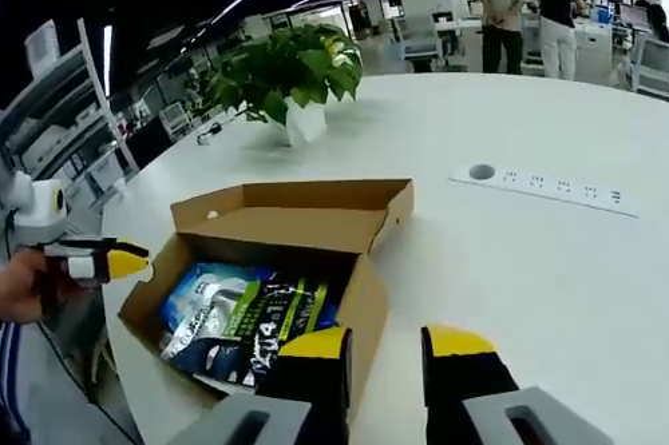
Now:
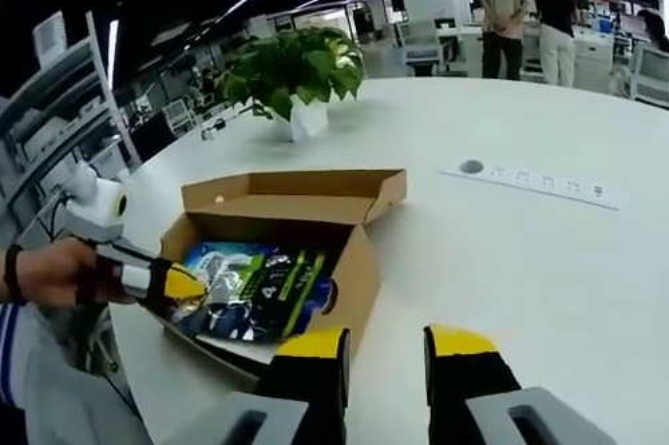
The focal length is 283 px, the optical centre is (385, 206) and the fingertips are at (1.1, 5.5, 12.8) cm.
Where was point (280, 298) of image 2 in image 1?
[280, 337]
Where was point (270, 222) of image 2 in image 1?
[267, 246]
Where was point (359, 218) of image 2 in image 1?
[364, 246]
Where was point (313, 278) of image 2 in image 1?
[316, 315]
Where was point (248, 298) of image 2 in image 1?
[245, 335]
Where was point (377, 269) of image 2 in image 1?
[385, 296]
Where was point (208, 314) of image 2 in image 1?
[203, 351]
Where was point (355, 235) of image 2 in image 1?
[359, 267]
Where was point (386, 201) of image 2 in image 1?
[392, 219]
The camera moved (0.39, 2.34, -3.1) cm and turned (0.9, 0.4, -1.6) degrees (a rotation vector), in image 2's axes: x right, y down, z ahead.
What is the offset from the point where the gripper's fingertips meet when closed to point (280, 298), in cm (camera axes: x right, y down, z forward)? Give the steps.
Match in image 1: (280, 337)
Lens distortion: too large to triangulate
Depth ≈ 22.3 cm
Right of the camera ≈ -9.0 cm
Down from the camera ≈ 8.0 cm
From the fingertips = (right, down, depth) - fingertips = (-9.0, 8.0, 22.3) - (1.1, 5.5, 12.8) = (-10.1, 2.5, 9.5) cm
Between the fingers? no
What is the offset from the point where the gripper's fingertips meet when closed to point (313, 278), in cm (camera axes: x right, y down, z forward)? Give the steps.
Match in image 1: (316, 315)
Lens distortion: too large to triangulate
Depth ≈ 24.5 cm
Right of the camera ≈ -6.5 cm
Down from the camera ≈ 6.6 cm
From the fingertips = (right, down, depth) - fingertips = (-6.5, 6.6, 24.5) - (1.1, 5.5, 12.8) = (-7.6, 1.1, 11.7) cm
Between the fingers? no
